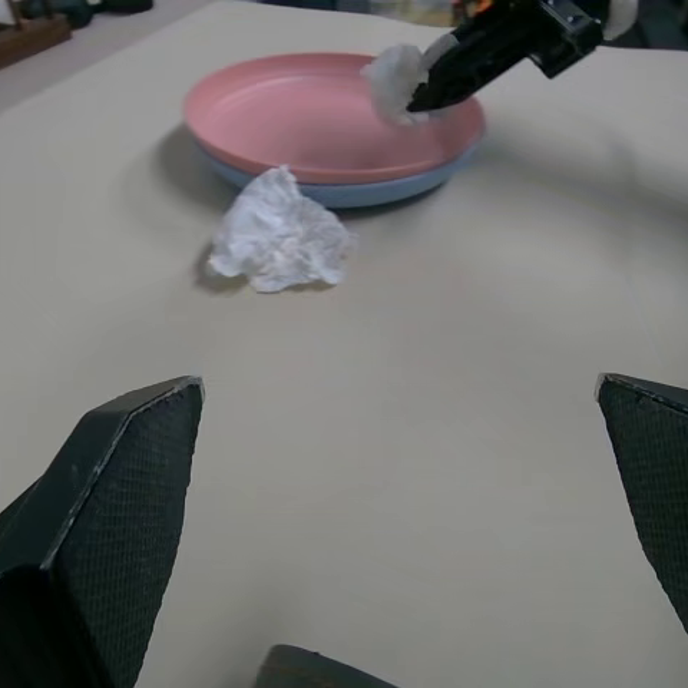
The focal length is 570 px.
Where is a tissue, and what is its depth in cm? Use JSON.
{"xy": [280, 240], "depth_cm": 28.4}
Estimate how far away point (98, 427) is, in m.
0.072
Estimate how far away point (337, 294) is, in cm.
28.2
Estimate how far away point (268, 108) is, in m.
0.420
